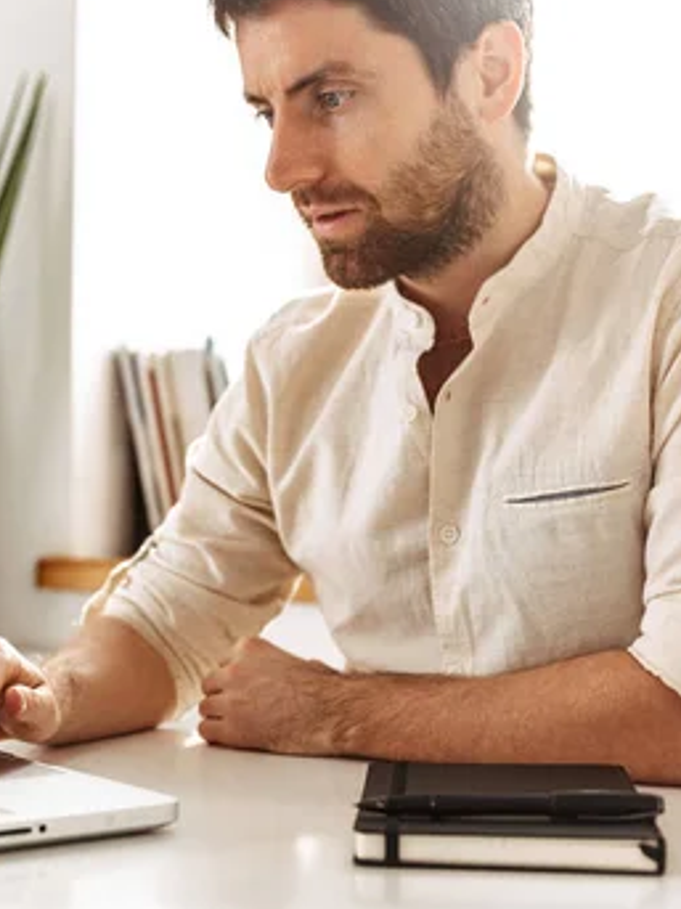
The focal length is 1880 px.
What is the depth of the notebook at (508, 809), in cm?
111.9
